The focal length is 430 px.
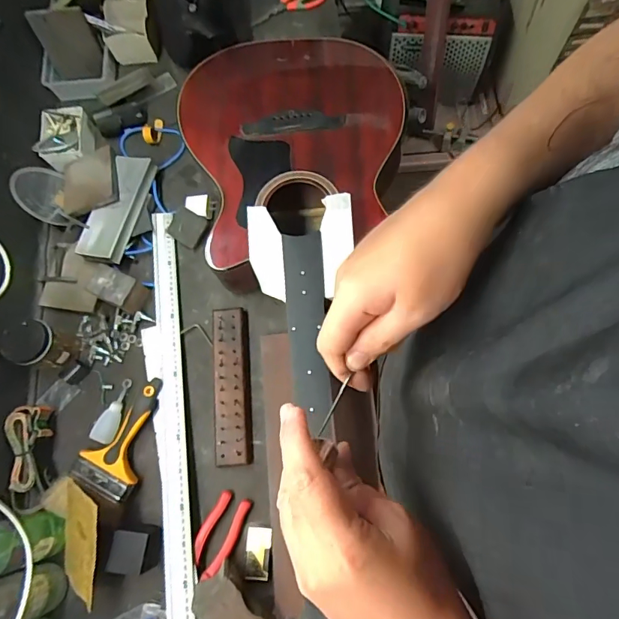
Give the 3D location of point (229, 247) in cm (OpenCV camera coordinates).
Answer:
(-11.5, -9.1, 65.5)

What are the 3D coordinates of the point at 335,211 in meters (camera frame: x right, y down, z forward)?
(0.042, -0.150, 0.669)

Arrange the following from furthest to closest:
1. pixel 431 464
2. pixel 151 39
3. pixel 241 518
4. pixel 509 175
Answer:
pixel 151 39 > pixel 241 518 > pixel 431 464 > pixel 509 175

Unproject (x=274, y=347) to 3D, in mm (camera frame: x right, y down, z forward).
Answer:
(-53, 61, 700)

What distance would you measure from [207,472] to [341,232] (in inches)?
16.79

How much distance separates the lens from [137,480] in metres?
0.675

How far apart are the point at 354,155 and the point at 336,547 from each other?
59.2 centimetres

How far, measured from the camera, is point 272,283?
2.095 ft

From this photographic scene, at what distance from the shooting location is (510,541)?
8.73 inches

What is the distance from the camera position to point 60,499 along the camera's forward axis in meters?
0.663

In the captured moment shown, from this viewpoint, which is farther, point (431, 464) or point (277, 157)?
point (277, 157)

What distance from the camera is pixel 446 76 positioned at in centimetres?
117.9

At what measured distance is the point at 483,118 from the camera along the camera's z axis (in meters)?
1.250

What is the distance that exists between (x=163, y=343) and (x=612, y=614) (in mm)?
674

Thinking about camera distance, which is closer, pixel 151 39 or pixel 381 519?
pixel 381 519

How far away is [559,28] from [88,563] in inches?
53.37

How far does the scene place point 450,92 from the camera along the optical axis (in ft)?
4.090

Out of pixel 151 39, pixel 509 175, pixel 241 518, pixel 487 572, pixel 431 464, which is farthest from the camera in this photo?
pixel 151 39

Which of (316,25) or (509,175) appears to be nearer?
(509,175)

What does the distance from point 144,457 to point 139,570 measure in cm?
15.7

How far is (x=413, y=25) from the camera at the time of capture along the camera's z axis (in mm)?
1105

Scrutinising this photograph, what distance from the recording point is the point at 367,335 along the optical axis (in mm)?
295

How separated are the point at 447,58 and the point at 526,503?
4.032 feet
